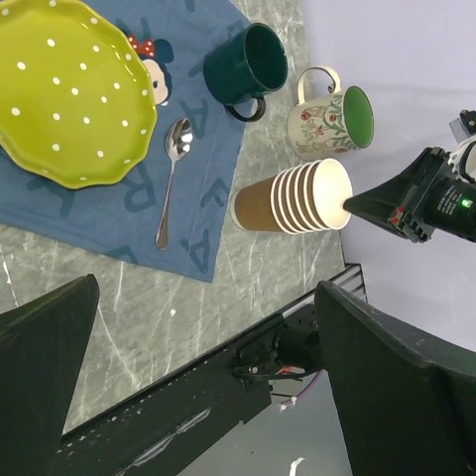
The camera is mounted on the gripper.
How far from the yellow-green dotted plate at (60,86) is the spoon at (179,136)? A rough figure will do.
Approx. 15 cm

Edge to edge, how wide is the dark green mug? A rough figure will do.
Approx. 12 cm

Who's closer to the camera, the spoon at (179,136) or the yellow-green dotted plate?
The yellow-green dotted plate

